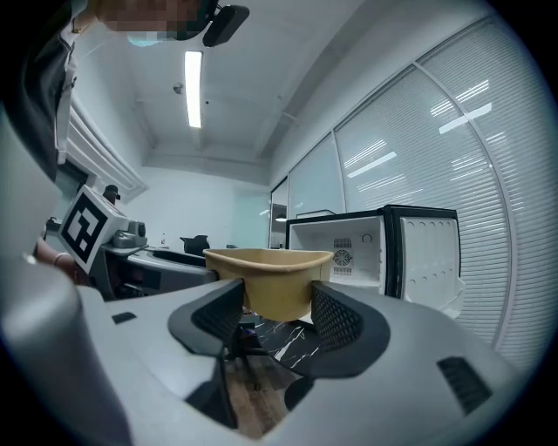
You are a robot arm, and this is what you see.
### Range to point (237,193) in meters? Roughly is fine. Format: JSON
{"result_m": 2.9}

### Find the depth of the fridge @ (375,253). In meters, please. Roughly is fine. Format: JSON
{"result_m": 0.5}

### How far does the camera sit from point (275,142) in meters? Roughly is fine. Format: JSON
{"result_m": 2.8}

### So is point (381,140) further from the camera than 0.39 m, would you say? Format: JSON
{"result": true}

### Answer this for the image: point (274,199) closer to the camera than point (302,266)? Format: JSON
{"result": false}

